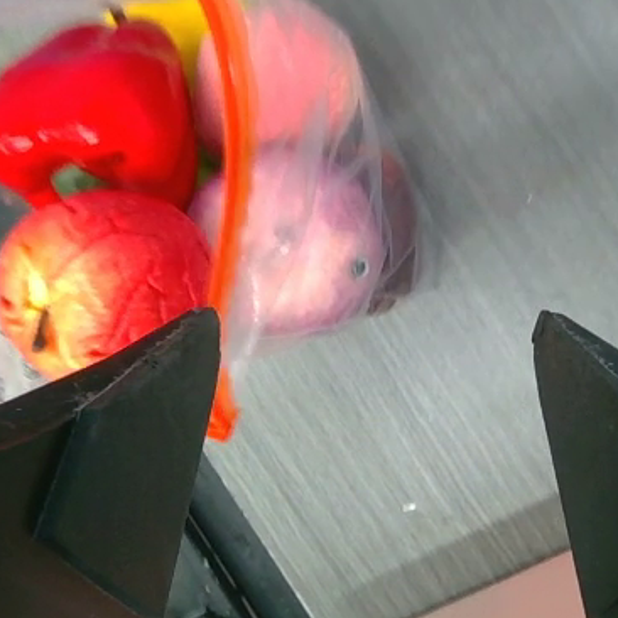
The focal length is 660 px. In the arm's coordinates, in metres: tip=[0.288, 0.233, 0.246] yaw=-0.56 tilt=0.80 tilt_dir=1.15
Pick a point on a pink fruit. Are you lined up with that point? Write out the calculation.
Pink fruit: at (313, 254)
Going straight down, the gripper lands at: (437, 245)
Error right in the image: about -0.038 m
Error up in the image: about 0.007 m
Image right, in the arm's axes = (cos(yaw), sin(yaw)) = (cos(-0.56), sin(-0.56)) = (0.847, -0.531)
Image up, in the arm's axes = (-sin(yaw), cos(yaw)) = (0.531, 0.847)
Move = error right * image right + error up * image up = -0.038 * (0.847, -0.531) + 0.007 * (0.531, 0.847) = (-0.028, 0.026) m
Target = tip + move = (0.288, 0.233) + (-0.028, 0.026) = (0.260, 0.259) m
Distance to move = sqrt((-0.028)^2 + 0.026^2) = 0.038 m
Lined up (within 0.02 m)? 0.038 >= 0.02, so no
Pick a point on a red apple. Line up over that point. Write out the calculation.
Red apple: at (97, 267)
Going straight down, the gripper lands at: (437, 245)
Error right in the image: about -0.089 m
Error up in the image: about 0.007 m (measured in the arm's xy plane; from this camera angle, the point appears below the landing spot)
Image right, in the arm's axes = (cos(yaw), sin(yaw)) = (cos(-0.56), sin(-0.56)) = (0.847, -0.531)
Image up, in the arm's axes = (-sin(yaw), cos(yaw)) = (0.531, 0.847)
Move = error right * image right + error up * image up = -0.089 * (0.847, -0.531) + 0.007 * (0.531, 0.847) = (-0.072, 0.053) m
Target = tip + move = (0.288, 0.233) + (-0.072, 0.053) = (0.216, 0.286) m
Distance to move = sqrt((-0.072)^2 + 0.053^2) = 0.089 m
Lined up before moving (within 0.02 m)? 0.089 >= 0.02, so no
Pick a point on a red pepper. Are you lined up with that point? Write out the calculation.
Red pepper: at (97, 102)
Going straight down, the gripper lands at: (437, 245)
Error right in the image: about -0.109 m
Error up in the image: about 0.060 m
Image right, in the arm's axes = (cos(yaw), sin(yaw)) = (cos(-0.56), sin(-0.56)) = (0.847, -0.531)
Image up, in the arm's axes = (-sin(yaw), cos(yaw)) = (0.531, 0.847)
Move = error right * image right + error up * image up = -0.109 * (0.847, -0.531) + 0.060 * (0.531, 0.847) = (-0.060, 0.109) m
Target = tip + move = (0.288, 0.233) + (-0.060, 0.109) = (0.228, 0.342) m
Distance to move = sqrt((-0.060)^2 + 0.109^2) = 0.124 m
Lined up (within 0.02 m)? 0.124 >= 0.02, so no
